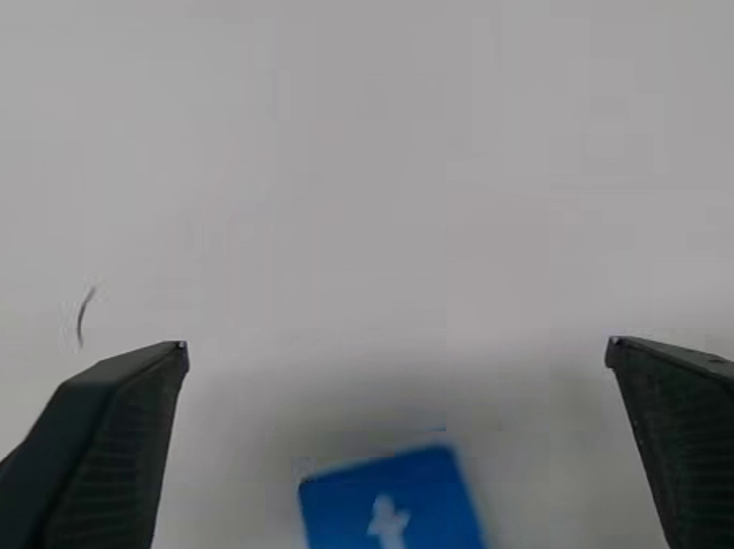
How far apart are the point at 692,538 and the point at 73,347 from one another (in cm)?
13.1

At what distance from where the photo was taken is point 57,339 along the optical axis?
0.490ft

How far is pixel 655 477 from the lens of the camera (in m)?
0.091

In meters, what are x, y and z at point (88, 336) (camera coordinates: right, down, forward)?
(-0.067, 0.015, 0.149)

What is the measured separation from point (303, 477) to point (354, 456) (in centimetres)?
1.1

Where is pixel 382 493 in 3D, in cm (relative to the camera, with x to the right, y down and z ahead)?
(0.3, 4.2, 12.2)

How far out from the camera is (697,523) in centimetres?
7.9

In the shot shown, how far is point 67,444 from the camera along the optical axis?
6.3cm

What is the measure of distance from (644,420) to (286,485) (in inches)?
2.59

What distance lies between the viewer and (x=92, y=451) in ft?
0.211

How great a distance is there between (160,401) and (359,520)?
0.051 m

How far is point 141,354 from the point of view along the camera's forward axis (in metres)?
0.091

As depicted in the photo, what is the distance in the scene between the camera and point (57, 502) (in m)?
0.058

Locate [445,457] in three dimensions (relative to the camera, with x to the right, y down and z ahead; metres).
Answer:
(0.016, 0.037, 0.127)

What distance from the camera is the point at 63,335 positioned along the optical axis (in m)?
0.150

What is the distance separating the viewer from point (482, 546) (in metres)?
0.117
